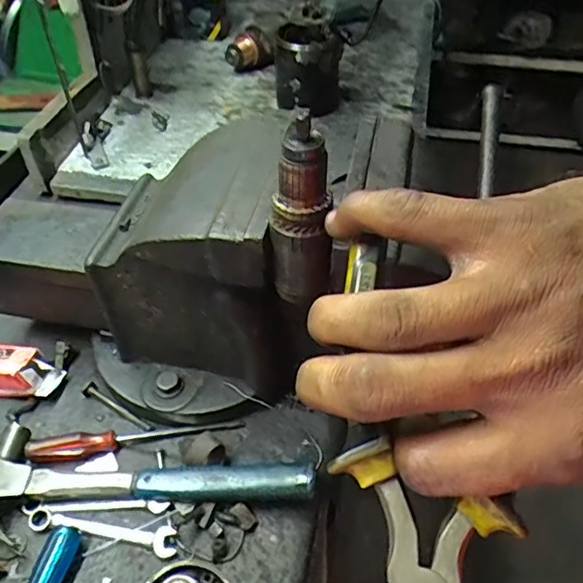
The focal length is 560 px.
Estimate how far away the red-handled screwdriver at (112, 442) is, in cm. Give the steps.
Edges: (25, 457), (240, 421)
True span parallel to the image plane ≈ 23.4 cm
Apparent span = sqrt((240 - 25)^2 + (457 - 421)^2) = 218 px
Depth = focal length * true span / apparent span = 560 * 23.4 / 218 = 60.1 cm
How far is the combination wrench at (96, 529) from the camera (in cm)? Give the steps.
Edges: (28, 523), (172, 543)
True span parallel to the image plane ≈ 13.9 cm
Apparent span = sqrt((172 - 28)^2 + (543 - 523)^2) = 145 px
Depth = focal length * true span / apparent span = 560 * 13.9 / 145 = 53.7 cm
